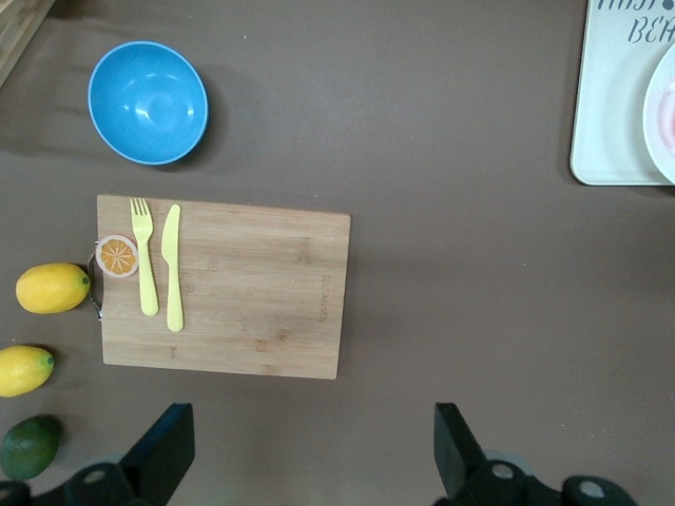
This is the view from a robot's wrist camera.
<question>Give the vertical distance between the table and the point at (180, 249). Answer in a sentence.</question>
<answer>The point at (180, 249) is 0.6 inches above the table.</answer>
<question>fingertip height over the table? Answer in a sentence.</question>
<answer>The tool tip's height over the table is 16.0 inches.</answer>
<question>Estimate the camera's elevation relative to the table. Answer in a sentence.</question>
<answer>The camera is 21.9 inches above the table.</answer>
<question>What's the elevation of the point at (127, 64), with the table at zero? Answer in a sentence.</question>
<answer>Measured up from the table, the point at (127, 64) is at 1.6 inches.</answer>
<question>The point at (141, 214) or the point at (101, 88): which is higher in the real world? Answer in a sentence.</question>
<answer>Of the point at (141, 214) and the point at (101, 88), the point at (101, 88) is higher.</answer>
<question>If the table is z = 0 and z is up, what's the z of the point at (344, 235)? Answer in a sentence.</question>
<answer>Relative to the table, the height of the point at (344, 235) is 0.6 inches.</answer>
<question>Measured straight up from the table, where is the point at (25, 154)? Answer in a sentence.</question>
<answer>Relative to the table, the height of the point at (25, 154) is 0.0 inches.</answer>
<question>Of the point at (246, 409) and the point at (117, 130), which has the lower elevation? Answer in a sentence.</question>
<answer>Of the point at (246, 409) and the point at (117, 130), the point at (246, 409) is lower.</answer>
